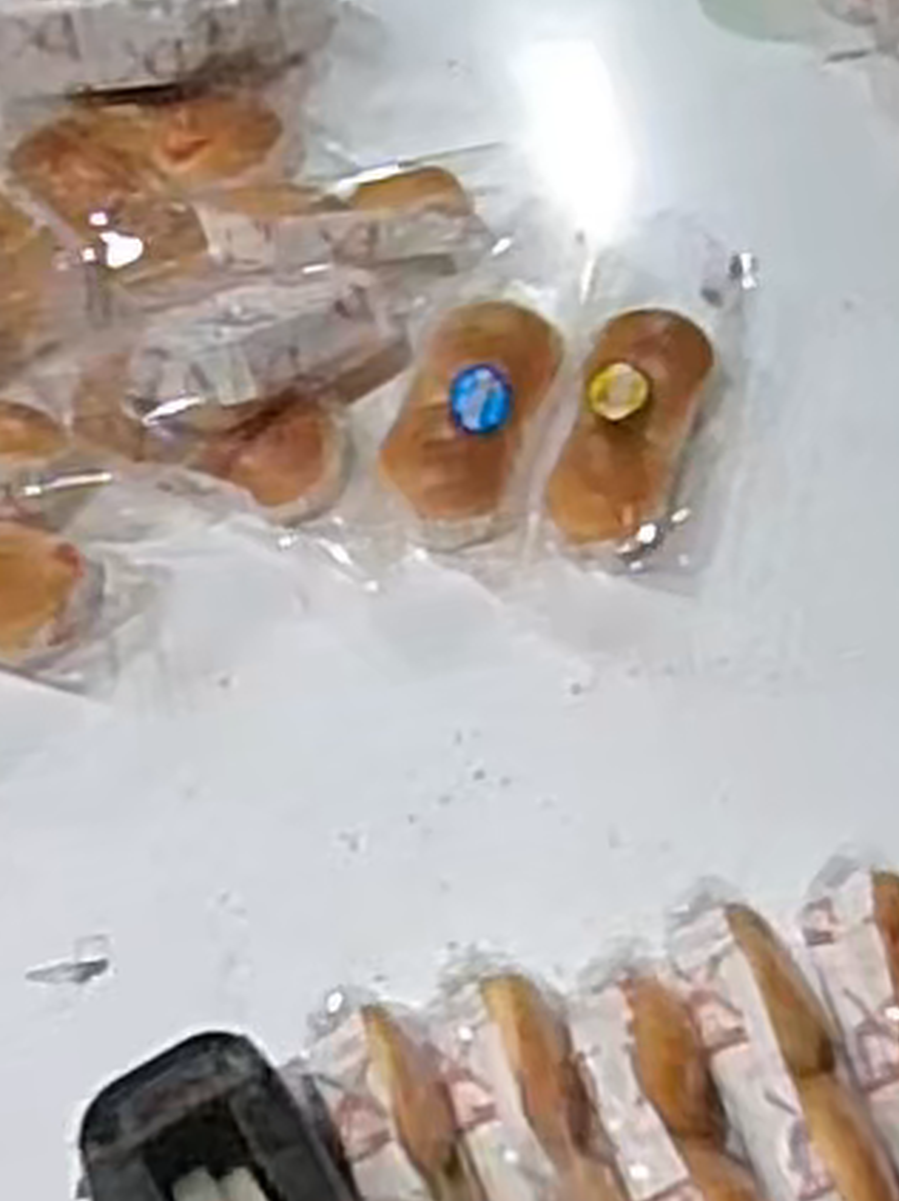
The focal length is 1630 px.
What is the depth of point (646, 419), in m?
0.823
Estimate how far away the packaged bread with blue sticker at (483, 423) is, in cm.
81.8
